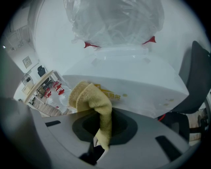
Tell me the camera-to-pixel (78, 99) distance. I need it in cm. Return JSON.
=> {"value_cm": 8.0}
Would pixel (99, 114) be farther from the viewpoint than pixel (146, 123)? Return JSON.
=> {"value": true}
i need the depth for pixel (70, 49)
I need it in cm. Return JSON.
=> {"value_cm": 36.2}
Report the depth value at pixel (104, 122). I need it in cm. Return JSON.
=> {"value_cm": 8.2}
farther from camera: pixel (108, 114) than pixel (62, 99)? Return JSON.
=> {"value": false}
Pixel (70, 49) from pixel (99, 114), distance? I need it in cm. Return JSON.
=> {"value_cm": 58.1}
